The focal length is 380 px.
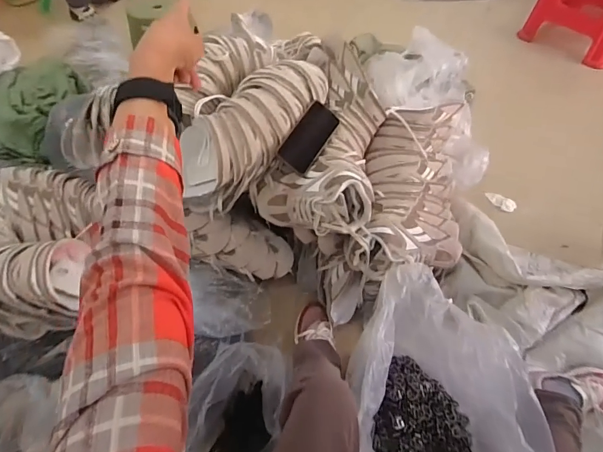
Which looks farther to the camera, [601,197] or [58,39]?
[58,39]

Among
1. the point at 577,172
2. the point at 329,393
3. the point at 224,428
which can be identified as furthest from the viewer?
the point at 577,172

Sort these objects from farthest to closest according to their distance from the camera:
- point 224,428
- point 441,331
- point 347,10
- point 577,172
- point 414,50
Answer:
point 347,10 > point 577,172 > point 414,50 > point 224,428 > point 441,331

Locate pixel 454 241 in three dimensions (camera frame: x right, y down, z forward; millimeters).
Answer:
(340, 34, 859)

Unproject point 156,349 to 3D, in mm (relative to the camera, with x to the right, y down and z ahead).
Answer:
(-90, 76, 239)

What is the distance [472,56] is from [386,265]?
5.671 feet

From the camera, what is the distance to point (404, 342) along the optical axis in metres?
0.742

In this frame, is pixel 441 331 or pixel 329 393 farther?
pixel 441 331

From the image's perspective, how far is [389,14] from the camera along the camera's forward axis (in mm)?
2152

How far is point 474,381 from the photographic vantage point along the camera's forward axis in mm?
648

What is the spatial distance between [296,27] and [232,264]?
175.2 cm

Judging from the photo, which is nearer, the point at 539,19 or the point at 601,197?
the point at 601,197

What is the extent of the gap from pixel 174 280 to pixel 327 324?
0.767m

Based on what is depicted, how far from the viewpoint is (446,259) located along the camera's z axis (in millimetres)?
857

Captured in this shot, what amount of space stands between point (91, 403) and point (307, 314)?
82.6 cm

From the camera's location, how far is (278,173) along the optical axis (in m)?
0.831

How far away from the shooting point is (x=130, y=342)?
0.234m

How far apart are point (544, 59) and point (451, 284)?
4.805 feet

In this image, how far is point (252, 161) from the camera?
0.772m

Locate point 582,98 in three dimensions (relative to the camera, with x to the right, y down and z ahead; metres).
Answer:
(1.315, -0.599, 1.802)

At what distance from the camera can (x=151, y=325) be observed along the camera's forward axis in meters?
0.246

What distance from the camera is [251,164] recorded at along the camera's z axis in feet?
2.538

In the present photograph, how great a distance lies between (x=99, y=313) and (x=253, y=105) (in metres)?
0.607
